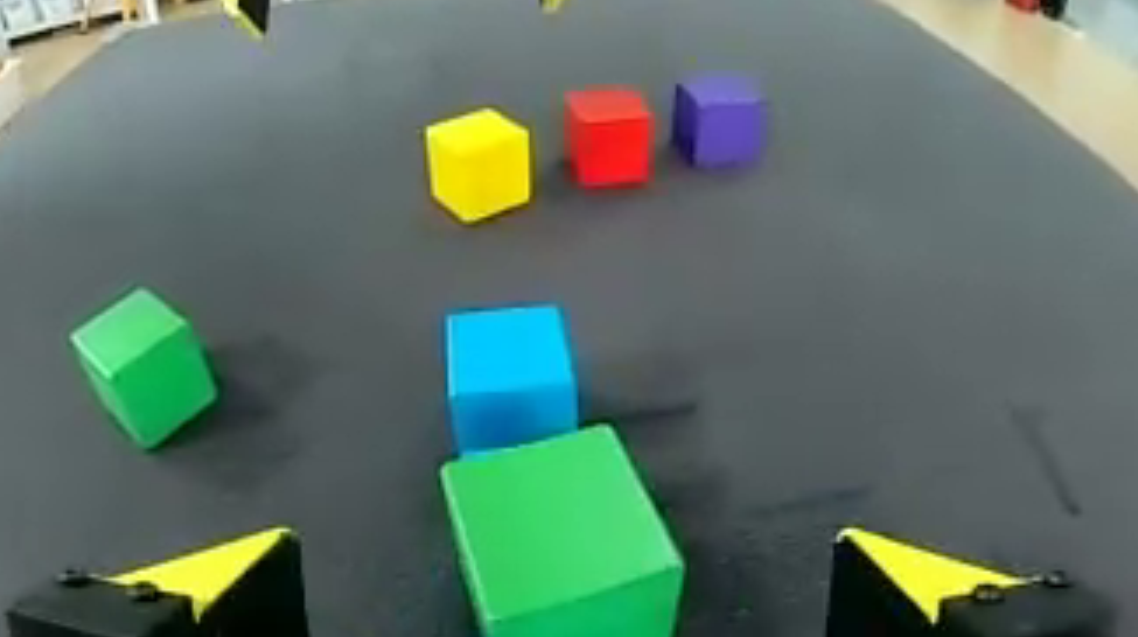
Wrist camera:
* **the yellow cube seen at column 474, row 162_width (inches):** 1.6
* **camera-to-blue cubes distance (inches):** 6.9
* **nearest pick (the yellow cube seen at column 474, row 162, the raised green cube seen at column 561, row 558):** raised green cube
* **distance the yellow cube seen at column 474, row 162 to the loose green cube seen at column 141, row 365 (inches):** 5.7
